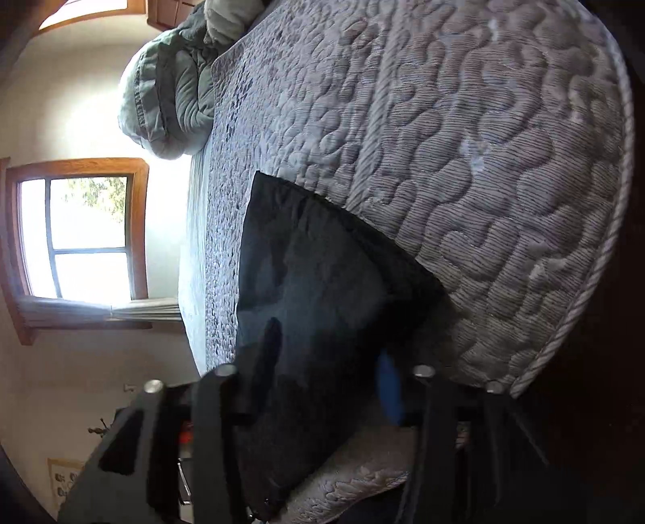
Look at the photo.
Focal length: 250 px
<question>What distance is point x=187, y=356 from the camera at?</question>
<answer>96.9 in.</answer>
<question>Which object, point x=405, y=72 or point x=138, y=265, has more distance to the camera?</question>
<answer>Point x=138, y=265.</answer>
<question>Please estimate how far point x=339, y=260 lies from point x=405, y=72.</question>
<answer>5.5 in.</answer>
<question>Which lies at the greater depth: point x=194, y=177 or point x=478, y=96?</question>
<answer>Point x=194, y=177.</answer>
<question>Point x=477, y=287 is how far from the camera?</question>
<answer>4.3 in.</answer>
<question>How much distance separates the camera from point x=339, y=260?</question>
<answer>5.7 in.</answer>
